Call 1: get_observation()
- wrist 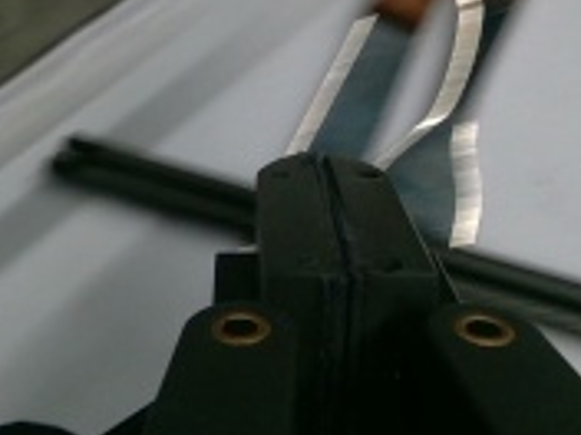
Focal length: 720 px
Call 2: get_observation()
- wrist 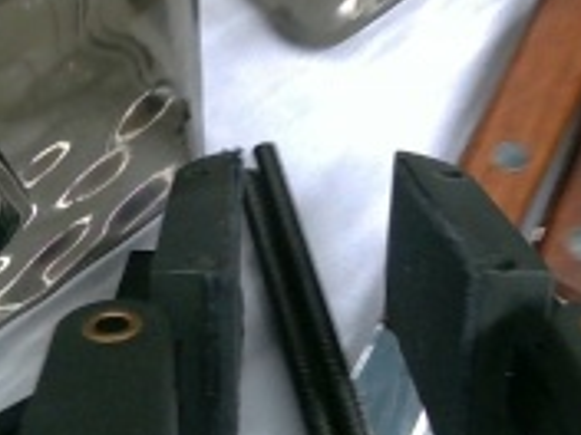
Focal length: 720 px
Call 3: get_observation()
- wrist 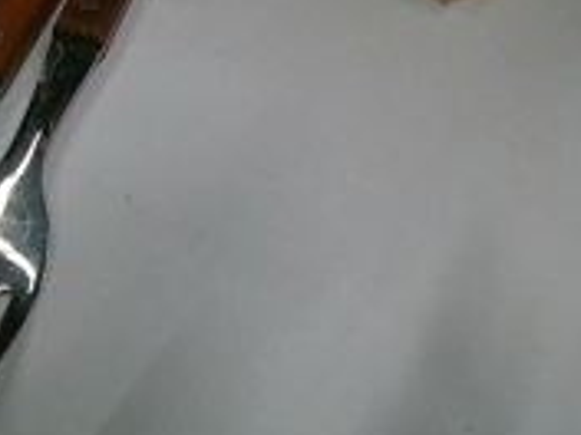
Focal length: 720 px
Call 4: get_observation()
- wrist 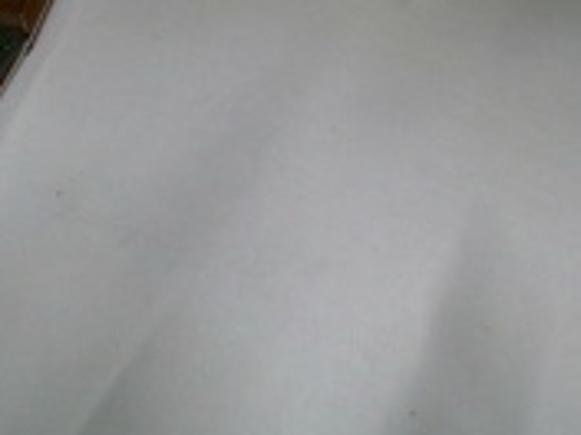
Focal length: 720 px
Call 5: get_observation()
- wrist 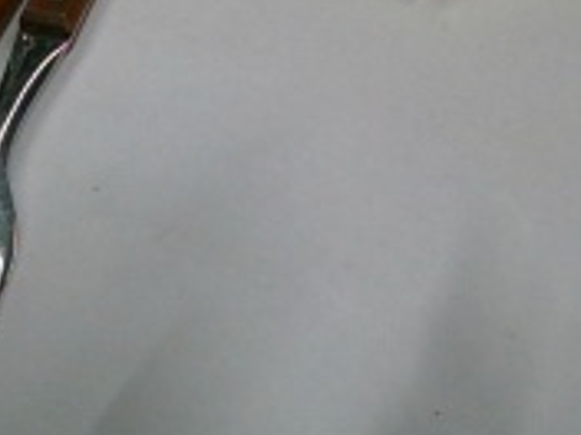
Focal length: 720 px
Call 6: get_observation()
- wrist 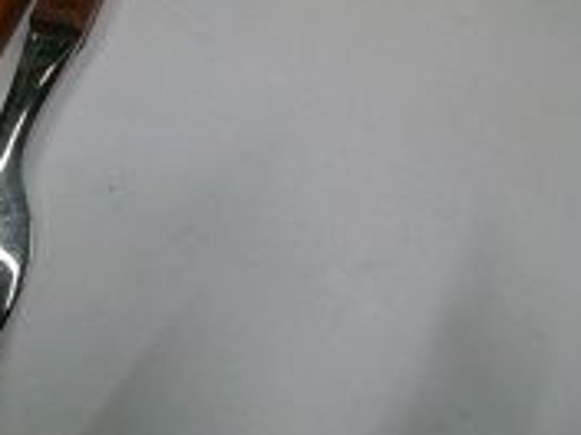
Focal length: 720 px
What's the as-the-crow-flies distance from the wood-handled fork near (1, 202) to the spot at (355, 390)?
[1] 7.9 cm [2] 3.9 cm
[1]
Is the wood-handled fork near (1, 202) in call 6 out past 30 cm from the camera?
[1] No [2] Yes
[1]
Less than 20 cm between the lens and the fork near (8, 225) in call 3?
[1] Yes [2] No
[1]
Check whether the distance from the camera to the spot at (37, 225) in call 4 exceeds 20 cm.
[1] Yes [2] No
[2]
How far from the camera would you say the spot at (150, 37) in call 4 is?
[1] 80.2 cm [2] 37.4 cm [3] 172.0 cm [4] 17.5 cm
[4]
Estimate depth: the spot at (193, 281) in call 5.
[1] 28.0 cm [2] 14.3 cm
[2]
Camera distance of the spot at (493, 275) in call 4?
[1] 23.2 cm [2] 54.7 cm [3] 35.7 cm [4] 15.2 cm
[4]
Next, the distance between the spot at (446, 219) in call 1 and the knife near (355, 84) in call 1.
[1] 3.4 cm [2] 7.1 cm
[1]
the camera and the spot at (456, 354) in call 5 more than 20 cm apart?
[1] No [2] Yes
[1]
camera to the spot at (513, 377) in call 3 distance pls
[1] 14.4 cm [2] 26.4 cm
[1]
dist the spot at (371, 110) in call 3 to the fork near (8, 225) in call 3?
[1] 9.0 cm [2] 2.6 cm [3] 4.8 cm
[1]
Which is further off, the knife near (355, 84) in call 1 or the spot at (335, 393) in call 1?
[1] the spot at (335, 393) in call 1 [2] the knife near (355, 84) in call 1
[2]
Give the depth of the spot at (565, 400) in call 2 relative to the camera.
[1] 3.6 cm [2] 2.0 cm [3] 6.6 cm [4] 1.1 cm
[3]
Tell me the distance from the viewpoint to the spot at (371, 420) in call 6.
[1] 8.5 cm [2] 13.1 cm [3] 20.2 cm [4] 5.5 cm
[2]
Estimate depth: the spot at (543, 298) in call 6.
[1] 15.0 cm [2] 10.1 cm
[1]
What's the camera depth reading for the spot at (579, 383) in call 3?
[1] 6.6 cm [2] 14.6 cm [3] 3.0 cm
[2]
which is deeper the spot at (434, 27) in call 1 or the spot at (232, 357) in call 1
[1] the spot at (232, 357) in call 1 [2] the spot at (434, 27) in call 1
[2]
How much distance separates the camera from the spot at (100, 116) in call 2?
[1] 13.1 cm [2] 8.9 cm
[2]
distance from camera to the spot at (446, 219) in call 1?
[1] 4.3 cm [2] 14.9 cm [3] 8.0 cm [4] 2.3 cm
[2]
